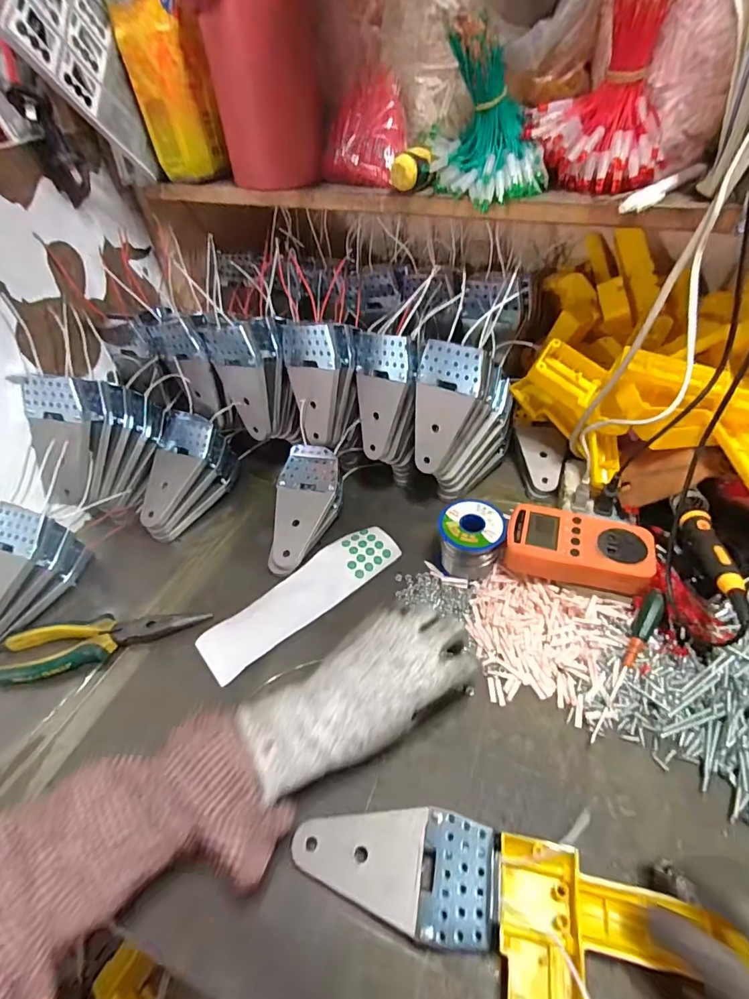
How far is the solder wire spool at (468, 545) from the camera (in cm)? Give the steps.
Edge pixels: (472, 500), (472, 581)
Physical size ≈ 8.5 cm
Apparent size = 581 - 500 = 81 px
Focal length ≈ 460 px
Distance from the camera = focal length * physical size / apparent size = 460 * 8.5 / 81 = 48.3 cm
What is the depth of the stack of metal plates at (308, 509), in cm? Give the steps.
Edge pixels: (299, 443), (285, 576)
Physical size ≈ 15.4 cm
Apparent size = sqrt((299 - 285)^2 + (576 - 443)^2) = 134 px
Distance from the camera = focal length * physical size / apparent size = 460 * 15.4 / 134 = 52.9 cm
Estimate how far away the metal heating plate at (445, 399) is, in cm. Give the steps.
Edge pixels: (456, 344), (432, 475)
Physical size ≈ 14.1 cm
Apparent size = sqrt((456 - 432)^2 + (475 - 344)^2) = 133 px
Distance from the camera = focal length * physical size / apparent size = 460 * 14.1 / 133 = 48.8 cm
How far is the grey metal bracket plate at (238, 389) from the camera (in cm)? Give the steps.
Edge pixels: (223, 325), (267, 440)
Physical size ≈ 13.9 cm
Apparent size = sqrt((267 - 223)^2 + (440 - 325)^2) = 123 px
Distance from the camera = focal length * physical size / apparent size = 460 * 13.9 / 123 = 52.0 cm
